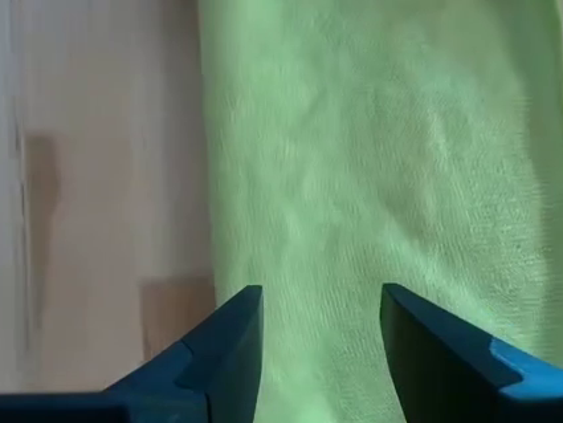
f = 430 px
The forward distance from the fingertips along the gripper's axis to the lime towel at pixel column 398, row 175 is 2.8 inches.
